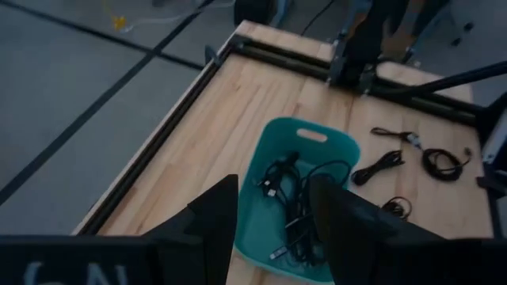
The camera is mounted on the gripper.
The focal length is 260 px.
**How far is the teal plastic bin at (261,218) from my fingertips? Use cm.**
42.5

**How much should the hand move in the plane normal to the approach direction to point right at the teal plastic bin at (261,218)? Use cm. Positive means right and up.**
0.2, -25.8

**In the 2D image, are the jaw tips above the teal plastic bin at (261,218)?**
yes

